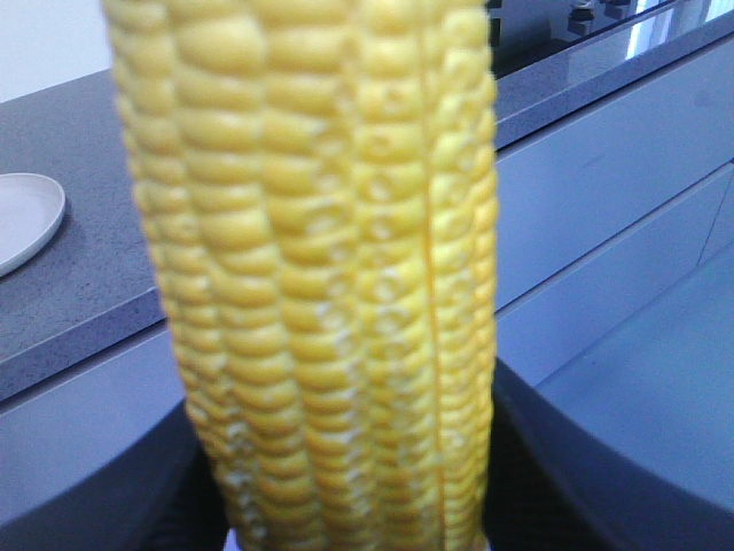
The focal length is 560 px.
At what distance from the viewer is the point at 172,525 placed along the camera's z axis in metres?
0.075

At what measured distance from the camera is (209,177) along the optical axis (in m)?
0.069

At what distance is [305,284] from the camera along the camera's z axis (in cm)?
7.2

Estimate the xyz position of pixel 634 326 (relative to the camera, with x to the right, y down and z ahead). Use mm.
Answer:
(736, 202, 1487)

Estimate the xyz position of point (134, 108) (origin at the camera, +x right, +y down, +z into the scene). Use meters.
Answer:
(-0.027, -0.017, 0.071)

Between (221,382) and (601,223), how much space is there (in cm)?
104.5

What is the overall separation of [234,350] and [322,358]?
0.040 ft

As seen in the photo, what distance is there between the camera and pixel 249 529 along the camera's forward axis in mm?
94

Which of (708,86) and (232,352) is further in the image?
(708,86)

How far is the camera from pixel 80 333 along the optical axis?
0.520 metres

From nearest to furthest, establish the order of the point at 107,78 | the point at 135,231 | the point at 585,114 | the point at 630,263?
the point at 135,231 < the point at 585,114 < the point at 107,78 < the point at 630,263

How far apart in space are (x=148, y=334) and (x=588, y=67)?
2.283ft

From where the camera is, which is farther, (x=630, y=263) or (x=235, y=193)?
(x=630, y=263)

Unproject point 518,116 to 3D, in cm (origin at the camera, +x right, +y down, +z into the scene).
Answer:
(22.0, -17.6, 75.2)

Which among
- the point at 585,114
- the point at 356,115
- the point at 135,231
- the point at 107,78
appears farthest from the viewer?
the point at 107,78

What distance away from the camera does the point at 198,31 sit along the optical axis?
62mm

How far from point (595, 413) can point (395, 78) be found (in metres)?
1.425

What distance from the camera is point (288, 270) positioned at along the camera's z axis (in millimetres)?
72

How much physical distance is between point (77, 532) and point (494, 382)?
0.209 feet

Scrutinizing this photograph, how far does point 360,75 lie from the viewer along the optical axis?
6.4 cm

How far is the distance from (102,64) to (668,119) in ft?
3.196

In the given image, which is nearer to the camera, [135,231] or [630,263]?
[135,231]

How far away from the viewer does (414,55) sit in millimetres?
65
